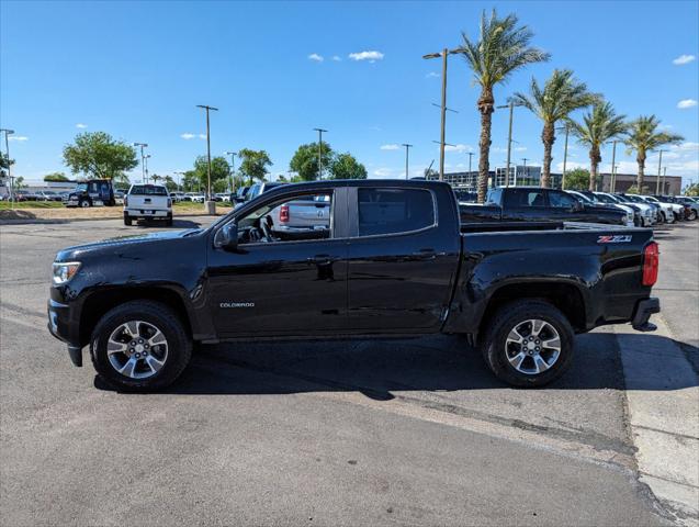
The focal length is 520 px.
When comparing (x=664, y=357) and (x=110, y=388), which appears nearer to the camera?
(x=110, y=388)

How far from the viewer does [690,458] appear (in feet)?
11.7

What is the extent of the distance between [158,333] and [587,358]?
4.39m

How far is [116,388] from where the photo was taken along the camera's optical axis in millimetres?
4621

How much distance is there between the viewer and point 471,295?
4594 mm

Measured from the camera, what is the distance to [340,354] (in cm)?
562

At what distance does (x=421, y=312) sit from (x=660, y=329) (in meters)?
4.05

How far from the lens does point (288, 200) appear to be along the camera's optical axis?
4.64 m

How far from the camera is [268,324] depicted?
14.9ft

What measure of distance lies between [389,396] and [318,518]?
1.75 m

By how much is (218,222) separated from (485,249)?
7.76ft

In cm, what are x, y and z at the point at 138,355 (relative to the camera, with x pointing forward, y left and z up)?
(453, 184, -80)

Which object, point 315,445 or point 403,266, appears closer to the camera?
point 315,445

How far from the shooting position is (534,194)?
600 inches

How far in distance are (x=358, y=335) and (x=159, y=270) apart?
1809mm

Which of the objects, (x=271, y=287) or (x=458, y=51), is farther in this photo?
(x=458, y=51)

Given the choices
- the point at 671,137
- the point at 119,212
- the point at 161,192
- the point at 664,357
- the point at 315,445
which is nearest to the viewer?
the point at 315,445

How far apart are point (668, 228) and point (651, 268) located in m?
28.1

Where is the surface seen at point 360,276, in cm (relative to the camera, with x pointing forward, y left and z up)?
(450, -10, -11)

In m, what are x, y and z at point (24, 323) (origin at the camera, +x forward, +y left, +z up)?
(6.71, 4.21, -0.77)

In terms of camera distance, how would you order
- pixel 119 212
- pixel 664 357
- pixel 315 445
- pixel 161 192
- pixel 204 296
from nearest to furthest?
1. pixel 315 445
2. pixel 204 296
3. pixel 664 357
4. pixel 161 192
5. pixel 119 212

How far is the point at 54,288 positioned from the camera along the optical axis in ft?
14.7

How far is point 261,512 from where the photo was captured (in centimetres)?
287
